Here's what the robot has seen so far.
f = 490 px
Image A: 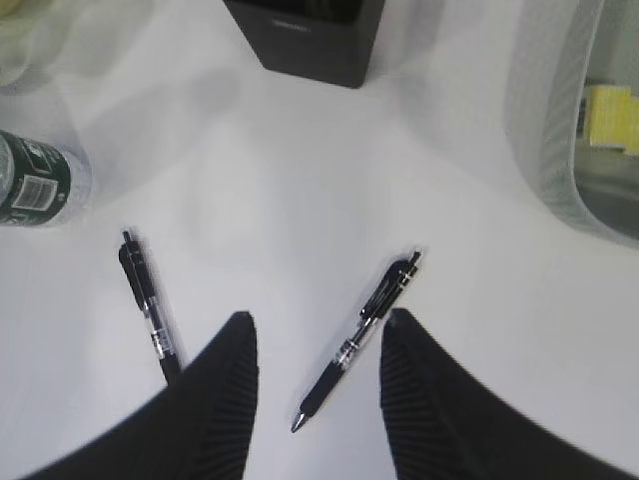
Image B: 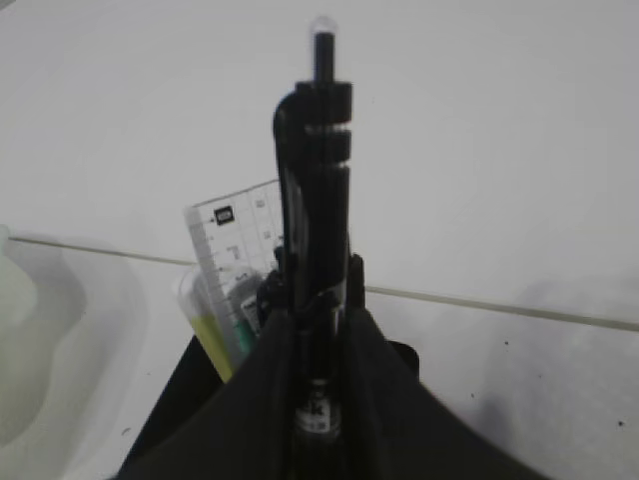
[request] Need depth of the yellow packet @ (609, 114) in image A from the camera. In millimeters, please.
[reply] I'd say 297mm.
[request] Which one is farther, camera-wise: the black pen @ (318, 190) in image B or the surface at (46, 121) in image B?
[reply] The surface at (46, 121) in image B, it's more distant.
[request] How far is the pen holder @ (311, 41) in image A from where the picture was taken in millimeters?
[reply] 275mm.
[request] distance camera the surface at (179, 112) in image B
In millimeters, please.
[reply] 464mm from the camera.
